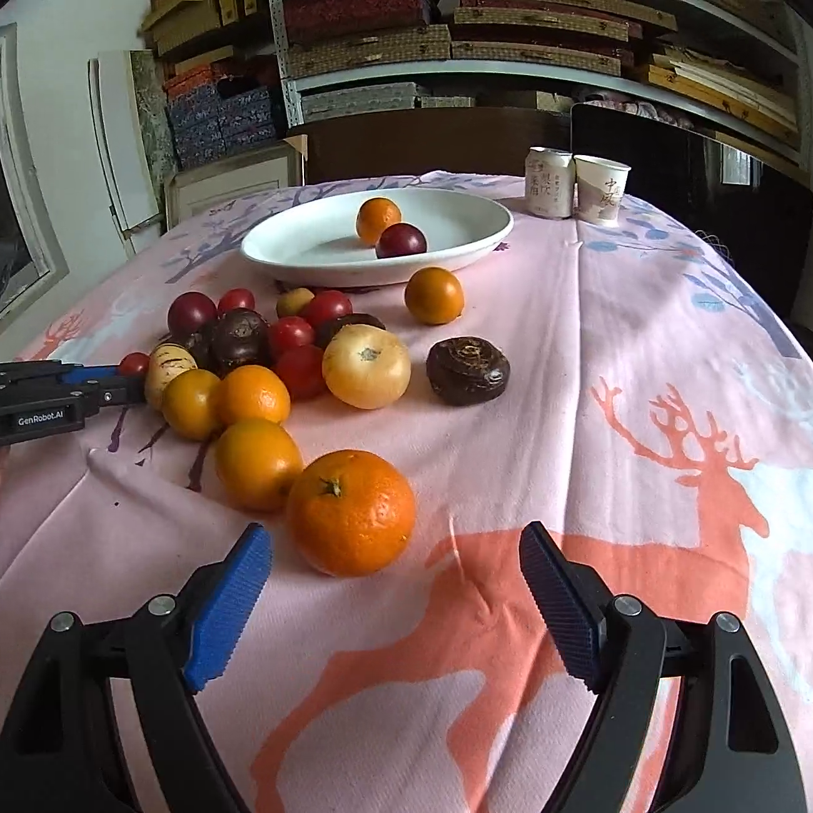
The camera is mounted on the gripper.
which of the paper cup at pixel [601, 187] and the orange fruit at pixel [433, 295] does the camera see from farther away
The paper cup
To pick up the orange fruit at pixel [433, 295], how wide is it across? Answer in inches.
Approx. 1.5 inches
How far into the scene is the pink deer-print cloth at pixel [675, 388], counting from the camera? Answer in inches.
Approx. 7.1 inches
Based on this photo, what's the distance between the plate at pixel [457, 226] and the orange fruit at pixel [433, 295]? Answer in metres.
Approx. 0.190 metres
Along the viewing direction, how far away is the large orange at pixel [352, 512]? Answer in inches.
Approx. 4.5 inches
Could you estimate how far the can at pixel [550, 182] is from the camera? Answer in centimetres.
Approx. 36.7 centimetres
